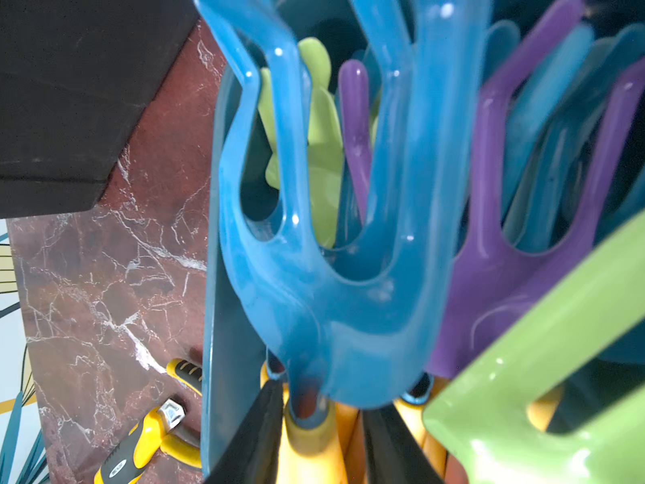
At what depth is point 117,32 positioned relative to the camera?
150 millimetres

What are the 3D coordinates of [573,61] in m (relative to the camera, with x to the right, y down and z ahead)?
(0.063, -0.042, 0.068)

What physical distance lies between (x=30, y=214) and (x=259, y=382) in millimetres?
215

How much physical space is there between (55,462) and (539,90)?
0.59 metres

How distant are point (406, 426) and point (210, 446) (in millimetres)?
113

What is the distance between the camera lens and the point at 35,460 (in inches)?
16.75

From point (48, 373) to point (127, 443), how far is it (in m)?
0.17

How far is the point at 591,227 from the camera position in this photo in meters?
0.08

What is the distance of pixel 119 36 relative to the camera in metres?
0.15

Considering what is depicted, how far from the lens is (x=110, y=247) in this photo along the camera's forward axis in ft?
0.82

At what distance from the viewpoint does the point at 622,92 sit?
0.07m

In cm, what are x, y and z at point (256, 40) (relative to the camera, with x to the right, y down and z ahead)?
(-1.8, -5.1, 7.3)

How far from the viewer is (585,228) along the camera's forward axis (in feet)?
0.26

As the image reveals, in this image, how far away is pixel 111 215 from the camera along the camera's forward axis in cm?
24.4

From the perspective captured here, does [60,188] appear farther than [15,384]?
No

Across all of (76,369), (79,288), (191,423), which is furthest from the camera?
(76,369)

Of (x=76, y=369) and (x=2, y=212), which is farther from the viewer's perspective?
(x=76, y=369)

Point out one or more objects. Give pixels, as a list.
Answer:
- purple fork [497,293]
